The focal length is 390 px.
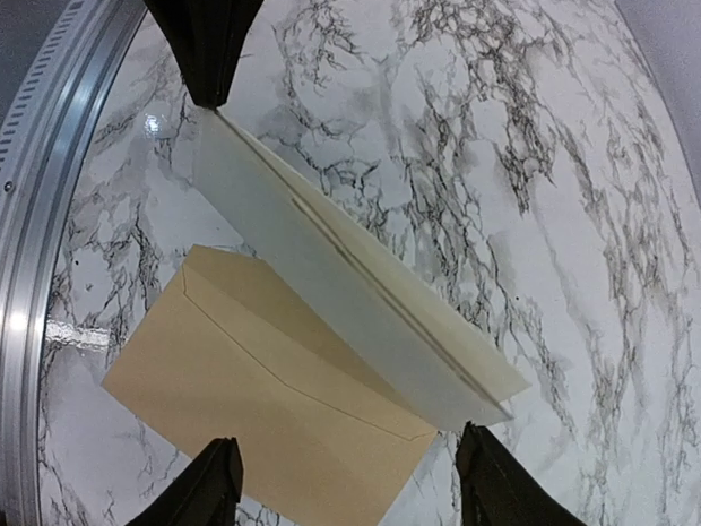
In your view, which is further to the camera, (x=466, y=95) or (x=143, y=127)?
(x=466, y=95)

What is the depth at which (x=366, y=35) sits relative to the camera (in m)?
0.350

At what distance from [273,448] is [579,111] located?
453mm

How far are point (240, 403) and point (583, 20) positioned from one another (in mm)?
658

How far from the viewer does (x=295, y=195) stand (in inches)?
6.05

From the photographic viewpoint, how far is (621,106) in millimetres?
393

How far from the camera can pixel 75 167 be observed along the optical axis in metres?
0.272

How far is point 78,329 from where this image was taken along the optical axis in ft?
0.782

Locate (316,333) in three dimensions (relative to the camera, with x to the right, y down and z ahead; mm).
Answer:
(-24, 48, 265)

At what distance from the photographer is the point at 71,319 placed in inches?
9.42

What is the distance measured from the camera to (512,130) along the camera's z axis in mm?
343

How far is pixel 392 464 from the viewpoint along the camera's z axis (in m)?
0.249

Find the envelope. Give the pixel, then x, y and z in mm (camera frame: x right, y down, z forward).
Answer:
[257, 422], at (-62, 107, 243)

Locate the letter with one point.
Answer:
(358, 286)

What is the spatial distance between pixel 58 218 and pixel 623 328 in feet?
1.681

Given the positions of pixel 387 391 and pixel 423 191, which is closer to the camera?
pixel 387 391

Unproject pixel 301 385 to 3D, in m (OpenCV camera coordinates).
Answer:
(-0.033, 0.083, 0.255)

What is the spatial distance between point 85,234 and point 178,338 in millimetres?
116

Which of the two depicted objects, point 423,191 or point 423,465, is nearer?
point 423,465
